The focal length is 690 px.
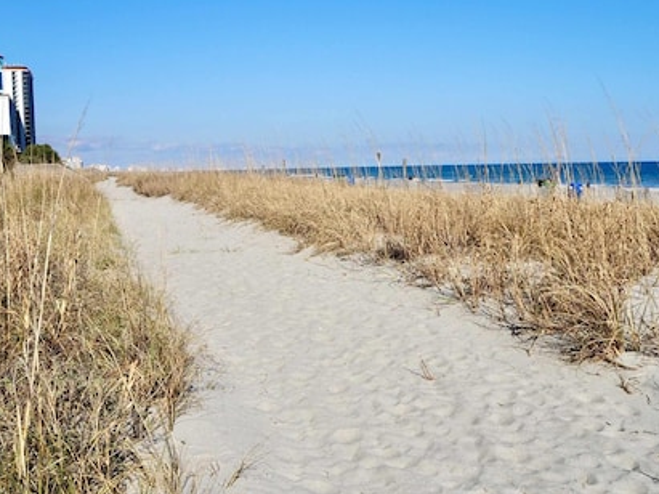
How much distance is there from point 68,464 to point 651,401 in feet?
8.69

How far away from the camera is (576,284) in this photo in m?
4.33

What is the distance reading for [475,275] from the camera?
5739 millimetres

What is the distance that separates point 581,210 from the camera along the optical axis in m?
6.22

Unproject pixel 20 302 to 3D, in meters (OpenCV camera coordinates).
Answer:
(-1.71, 0.31, 3.85)

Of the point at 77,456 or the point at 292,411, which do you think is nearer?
the point at 77,456

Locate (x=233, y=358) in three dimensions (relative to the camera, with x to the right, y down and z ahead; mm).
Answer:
(-623, 722, 4514)

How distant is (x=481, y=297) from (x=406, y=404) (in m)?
2.10

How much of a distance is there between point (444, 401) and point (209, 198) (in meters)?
12.9

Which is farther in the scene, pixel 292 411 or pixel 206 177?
pixel 206 177

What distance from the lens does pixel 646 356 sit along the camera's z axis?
3.83 m

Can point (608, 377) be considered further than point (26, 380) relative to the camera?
Yes

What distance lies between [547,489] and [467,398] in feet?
3.30

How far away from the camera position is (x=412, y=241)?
733cm

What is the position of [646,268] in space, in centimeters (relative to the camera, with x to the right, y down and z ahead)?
(244, 17, 531)

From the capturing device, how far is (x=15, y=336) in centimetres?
357

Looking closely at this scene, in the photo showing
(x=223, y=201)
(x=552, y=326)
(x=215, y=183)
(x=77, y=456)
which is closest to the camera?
(x=77, y=456)

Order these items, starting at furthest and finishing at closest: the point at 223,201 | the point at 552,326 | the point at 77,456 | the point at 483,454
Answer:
the point at 223,201, the point at 552,326, the point at 483,454, the point at 77,456

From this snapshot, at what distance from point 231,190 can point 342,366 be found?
417 inches

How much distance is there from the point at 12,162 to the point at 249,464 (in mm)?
3518

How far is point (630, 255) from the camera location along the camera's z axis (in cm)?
518

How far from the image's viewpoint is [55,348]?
12.2 feet

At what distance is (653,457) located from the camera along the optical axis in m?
2.87
